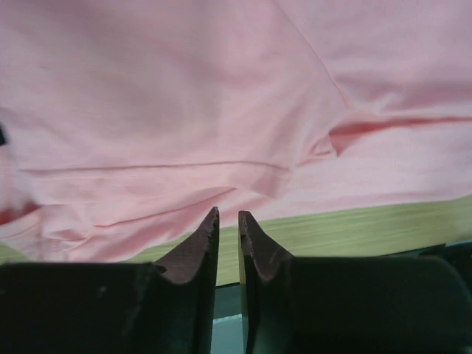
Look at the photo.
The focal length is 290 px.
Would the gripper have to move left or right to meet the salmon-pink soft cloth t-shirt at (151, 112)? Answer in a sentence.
Measured against the claw, the salmon-pink soft cloth t-shirt at (151, 112) lies left.
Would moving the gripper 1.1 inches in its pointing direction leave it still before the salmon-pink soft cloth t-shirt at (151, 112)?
Yes.
